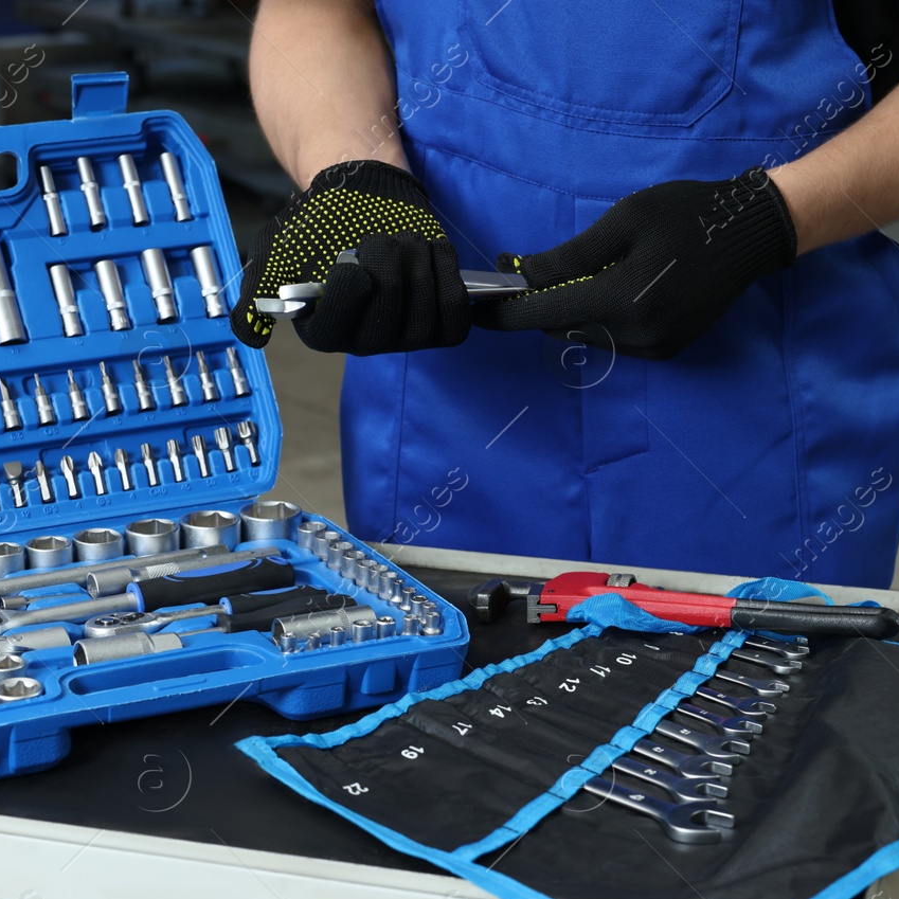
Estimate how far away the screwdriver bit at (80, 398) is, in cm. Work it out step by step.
Opposite edges: (72, 369), (82, 420)
Physical size across the line of sight: about 3.7 cm
Size in pixels = sqrt((82 - 72)^2 + (420 - 369)^2) = 52 px
Focal length: about 1550 px
Depth = focal length * physical size / size in pixels = 1550 * 3.7 / 52 = 110.3 cm
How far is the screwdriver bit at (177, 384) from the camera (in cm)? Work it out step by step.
Opposite edges: (166, 355), (177, 406)
Physical size across the line of sight: about 3.8 cm
Size in pixels = sqrt((177 - 166)^2 + (406 - 355)^2) = 52 px
Depth = focal length * physical size / size in pixels = 1550 * 3.8 / 52 = 113.3 cm
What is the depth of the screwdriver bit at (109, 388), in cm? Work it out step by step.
Opposite edges: (101, 362), (115, 414)
Physical size across the line of sight: about 3.8 cm
Size in pixels = sqrt((115 - 101)^2 + (414 - 362)^2) = 54 px
Depth = focal length * physical size / size in pixels = 1550 * 3.8 / 54 = 109.1 cm
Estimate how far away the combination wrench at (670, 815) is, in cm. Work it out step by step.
Opposite edges: (582, 787), (734, 821)
Physical size across the line of sight: about 7.2 cm
Size in pixels = sqrt((734 - 582)^2 + (821 - 787)^2) = 156 px
Depth = focal length * physical size / size in pixels = 1550 * 7.2 / 156 = 71.5 cm
